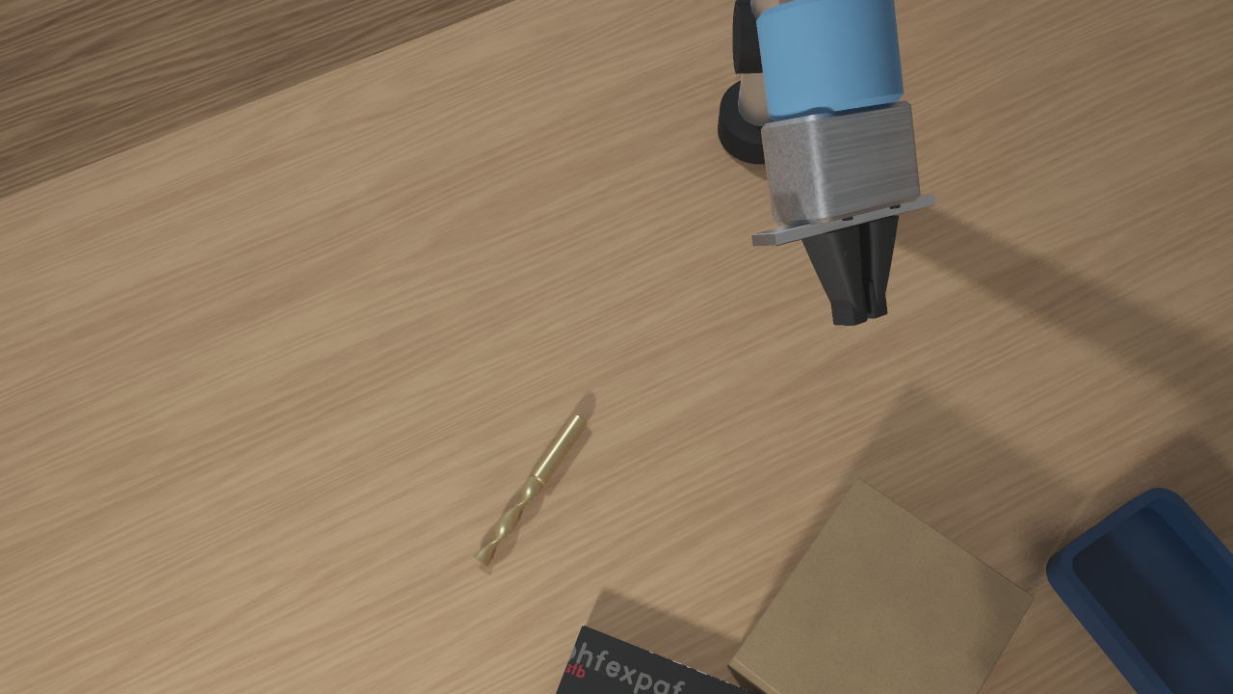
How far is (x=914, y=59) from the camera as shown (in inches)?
32.90

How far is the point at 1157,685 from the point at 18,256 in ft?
2.896

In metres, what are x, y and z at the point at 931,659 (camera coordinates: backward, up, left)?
(-0.587, -0.190, -0.192)

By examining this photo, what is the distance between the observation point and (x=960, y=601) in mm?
601

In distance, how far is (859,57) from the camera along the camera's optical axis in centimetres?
41.9

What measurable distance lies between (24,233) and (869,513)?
2.282ft

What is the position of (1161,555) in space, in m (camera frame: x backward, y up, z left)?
(-0.652, -0.141, -0.369)

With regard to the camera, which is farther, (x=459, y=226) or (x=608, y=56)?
(x=608, y=56)

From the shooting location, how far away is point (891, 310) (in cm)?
73.6

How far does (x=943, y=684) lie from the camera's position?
1.907ft

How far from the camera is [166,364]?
0.734 meters

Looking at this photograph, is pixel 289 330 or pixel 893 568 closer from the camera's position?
pixel 893 568

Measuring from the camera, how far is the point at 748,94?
0.742 metres

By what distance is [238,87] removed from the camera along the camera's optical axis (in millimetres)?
1689

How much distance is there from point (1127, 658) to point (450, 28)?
2.365 ft

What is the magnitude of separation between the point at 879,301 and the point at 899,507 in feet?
0.692

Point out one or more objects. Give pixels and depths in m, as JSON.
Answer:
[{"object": "box", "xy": [882, 610], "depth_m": 0.600}]
